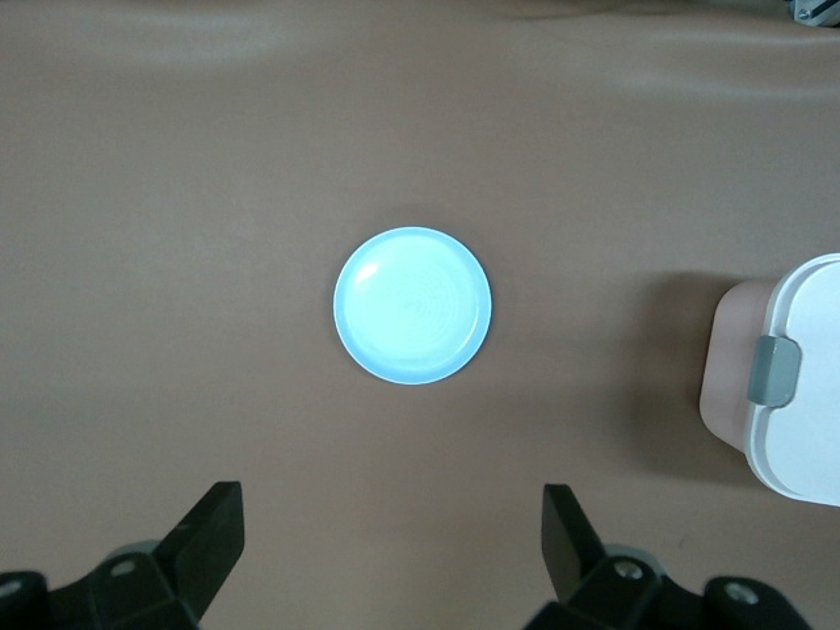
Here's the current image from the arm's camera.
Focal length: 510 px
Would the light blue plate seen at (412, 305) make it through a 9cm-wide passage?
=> No
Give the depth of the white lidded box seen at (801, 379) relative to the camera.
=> Approx. 47.0cm
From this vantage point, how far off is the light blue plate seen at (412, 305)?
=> Approx. 61.4cm
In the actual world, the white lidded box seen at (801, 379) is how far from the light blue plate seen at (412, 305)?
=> Approx. 40.0cm
